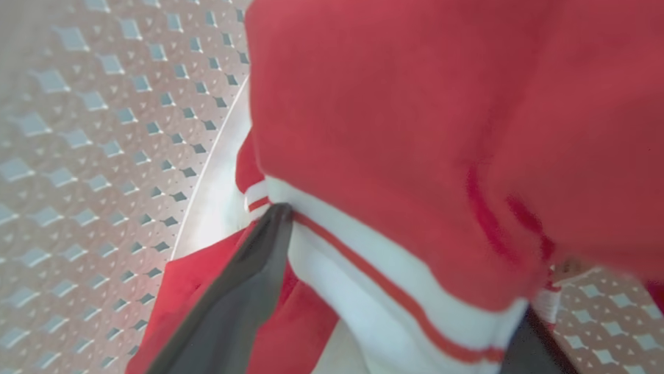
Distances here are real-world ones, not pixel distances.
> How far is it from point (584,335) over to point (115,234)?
~20.8 centimeters
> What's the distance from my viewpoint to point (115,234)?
~13.0 centimeters
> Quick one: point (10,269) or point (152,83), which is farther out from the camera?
Point (152,83)
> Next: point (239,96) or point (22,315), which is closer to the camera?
Point (22,315)
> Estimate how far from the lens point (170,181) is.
~15.2 centimeters
